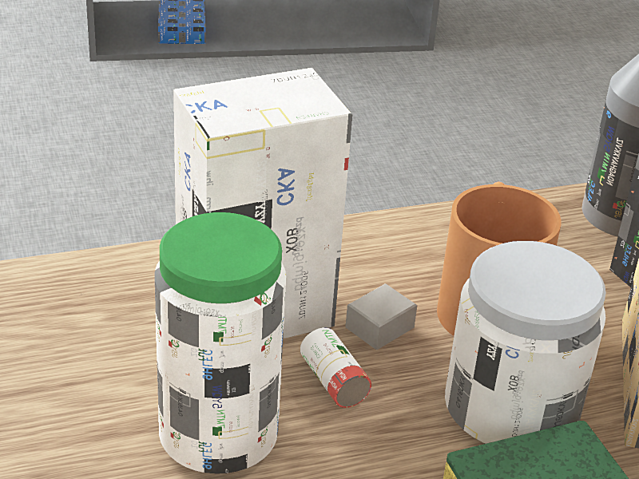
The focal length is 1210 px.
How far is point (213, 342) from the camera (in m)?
0.642
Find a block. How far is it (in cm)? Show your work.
Position in the image: (381, 316)
Opposite edges: (353, 332), (408, 299)
Span in pixels = √((408 − 353)² + (332 − 299)²) = 64 px
Actual span ≈ 4.3 cm
Depth = focal length × actual span / span in pixels = 1210 × 4.3 / 64 = 81.3 cm
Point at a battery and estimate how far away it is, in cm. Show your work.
Position in the image: (335, 367)
Opposite edges: (310, 332), (360, 402)
Span in pixels = √((360 − 310)² + (402 − 332)²) = 86 px
Actual span ≈ 5.6 cm
Depth = focal length × actual span / span in pixels = 1210 × 5.6 / 86 = 78.8 cm
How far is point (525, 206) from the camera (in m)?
0.822
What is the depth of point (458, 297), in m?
0.804
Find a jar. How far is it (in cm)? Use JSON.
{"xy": [219, 341], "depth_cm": 64.2}
